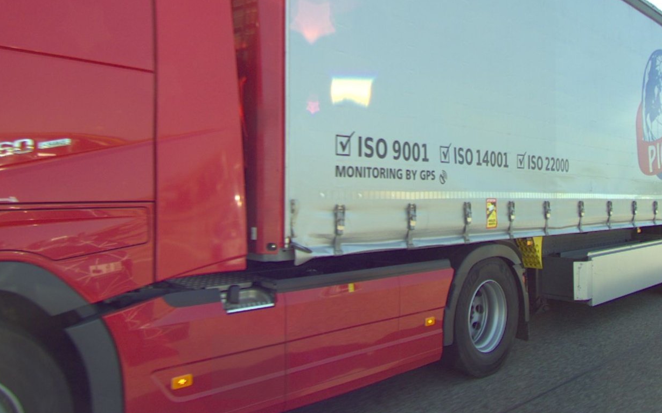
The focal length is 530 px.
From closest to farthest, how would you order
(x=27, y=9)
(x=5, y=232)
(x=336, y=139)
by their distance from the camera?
(x=5, y=232) < (x=27, y=9) < (x=336, y=139)

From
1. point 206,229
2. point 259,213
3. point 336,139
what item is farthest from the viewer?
point 336,139

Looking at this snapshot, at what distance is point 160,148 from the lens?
2.54 meters

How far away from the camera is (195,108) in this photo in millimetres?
2664

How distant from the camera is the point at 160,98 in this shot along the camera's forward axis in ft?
8.31

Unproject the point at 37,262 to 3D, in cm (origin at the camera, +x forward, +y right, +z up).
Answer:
(217, -122, -22)

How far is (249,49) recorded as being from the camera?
2.88 m

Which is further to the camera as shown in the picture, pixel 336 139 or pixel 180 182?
pixel 336 139

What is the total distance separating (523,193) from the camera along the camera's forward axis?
15.9ft

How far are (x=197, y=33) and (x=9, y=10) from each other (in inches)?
32.7

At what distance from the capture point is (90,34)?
2.32 m

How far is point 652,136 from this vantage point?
23.2 ft

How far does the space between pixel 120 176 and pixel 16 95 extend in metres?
0.53

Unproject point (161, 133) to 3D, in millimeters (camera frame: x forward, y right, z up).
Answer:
(2531, -814, 337)

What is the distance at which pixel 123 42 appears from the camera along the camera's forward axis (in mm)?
2414

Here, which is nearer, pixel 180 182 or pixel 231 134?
pixel 180 182

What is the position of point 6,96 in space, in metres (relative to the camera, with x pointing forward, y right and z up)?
(2.09, -1.31, 0.43)

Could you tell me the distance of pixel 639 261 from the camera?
22.4ft

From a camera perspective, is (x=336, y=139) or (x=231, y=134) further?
(x=336, y=139)

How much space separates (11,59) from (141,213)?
2.68 feet

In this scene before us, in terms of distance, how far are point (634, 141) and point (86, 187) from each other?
260 inches

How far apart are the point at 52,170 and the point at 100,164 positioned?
8.0 inches

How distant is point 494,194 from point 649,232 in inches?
209
